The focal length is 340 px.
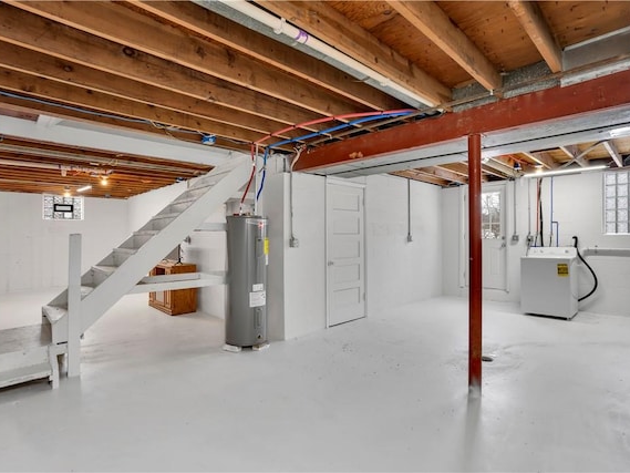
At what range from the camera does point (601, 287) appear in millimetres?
5199

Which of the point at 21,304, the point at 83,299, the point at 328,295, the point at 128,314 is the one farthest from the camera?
the point at 21,304

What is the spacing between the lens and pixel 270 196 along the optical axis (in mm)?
4283

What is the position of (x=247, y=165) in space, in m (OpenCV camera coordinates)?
(-0.77, -0.81, 3.96)

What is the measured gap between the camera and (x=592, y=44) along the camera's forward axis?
216cm

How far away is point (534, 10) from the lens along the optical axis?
70.8 inches

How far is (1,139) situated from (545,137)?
17.8 ft

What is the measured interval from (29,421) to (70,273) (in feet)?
3.69

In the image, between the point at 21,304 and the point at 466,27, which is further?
the point at 21,304

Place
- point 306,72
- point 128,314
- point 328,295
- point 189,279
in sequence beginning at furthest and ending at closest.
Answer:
point 128,314 > point 328,295 > point 189,279 > point 306,72

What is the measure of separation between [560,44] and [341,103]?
1.66 metres

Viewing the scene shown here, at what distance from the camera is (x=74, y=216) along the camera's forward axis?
28.5ft

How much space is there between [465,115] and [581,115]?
2.63ft

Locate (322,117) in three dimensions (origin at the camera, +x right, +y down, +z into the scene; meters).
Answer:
(0.08, -1.20, 3.46)

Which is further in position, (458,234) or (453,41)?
(458,234)

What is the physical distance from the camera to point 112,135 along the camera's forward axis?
3867mm

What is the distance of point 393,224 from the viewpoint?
579 cm

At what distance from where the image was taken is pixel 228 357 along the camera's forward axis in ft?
11.6

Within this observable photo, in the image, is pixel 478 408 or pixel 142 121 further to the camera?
pixel 142 121

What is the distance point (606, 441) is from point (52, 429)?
3.41 metres

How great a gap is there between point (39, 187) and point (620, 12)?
9.30 m

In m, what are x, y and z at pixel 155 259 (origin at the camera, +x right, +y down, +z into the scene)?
(-1.55, 0.23, 3.38)

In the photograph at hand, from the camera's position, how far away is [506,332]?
4.25 m
